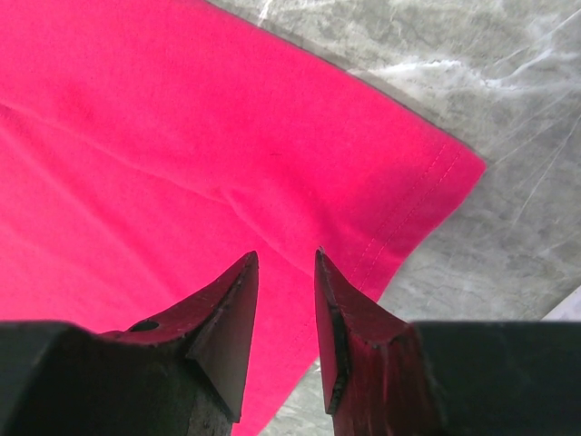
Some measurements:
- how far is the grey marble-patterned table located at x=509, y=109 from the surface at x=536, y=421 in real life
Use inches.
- 6.1 in
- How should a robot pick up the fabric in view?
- Pinch an edge or a raised fold gently and lift slowly so it doesn't slip or snag.
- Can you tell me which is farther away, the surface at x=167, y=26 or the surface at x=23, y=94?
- The surface at x=23, y=94
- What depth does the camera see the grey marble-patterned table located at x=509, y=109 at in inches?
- 5.9 in
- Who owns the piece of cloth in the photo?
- I can't tell who owns it from a photo.
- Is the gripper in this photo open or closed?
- Open, with a gap between fingers
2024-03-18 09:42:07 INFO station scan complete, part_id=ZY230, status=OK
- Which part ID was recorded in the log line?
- The recorded part ID was ZY230.
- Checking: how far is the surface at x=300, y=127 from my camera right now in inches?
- 6.9 in
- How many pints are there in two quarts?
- Four pints
